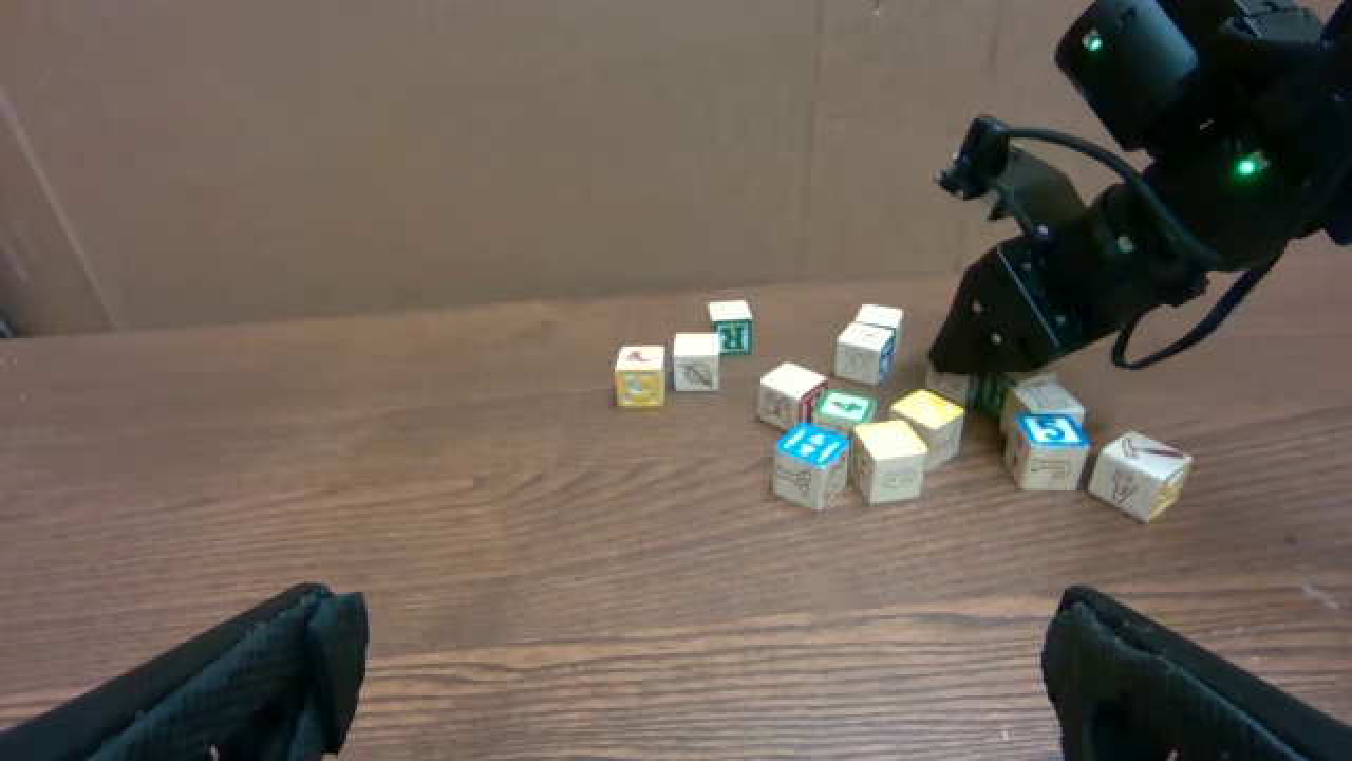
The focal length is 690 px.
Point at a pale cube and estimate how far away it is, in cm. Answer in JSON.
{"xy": [791, 383], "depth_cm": 41.9}
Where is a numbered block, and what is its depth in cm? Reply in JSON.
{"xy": [1048, 442], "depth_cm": 35.7}
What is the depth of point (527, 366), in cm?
51.4
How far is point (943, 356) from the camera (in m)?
0.428
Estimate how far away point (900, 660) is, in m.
0.282
